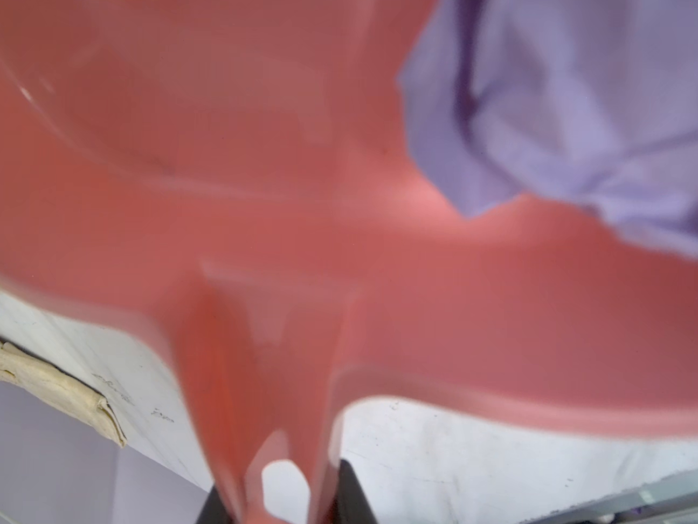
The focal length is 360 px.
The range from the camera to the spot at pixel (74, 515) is 39cm.
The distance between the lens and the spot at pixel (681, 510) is 16cm.
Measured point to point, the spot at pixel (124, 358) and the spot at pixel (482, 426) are 24cm apart.
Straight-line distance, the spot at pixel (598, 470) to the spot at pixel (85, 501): 54cm.
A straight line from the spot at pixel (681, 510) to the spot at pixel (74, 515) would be 56cm long.
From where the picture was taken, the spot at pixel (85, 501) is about 41cm away.
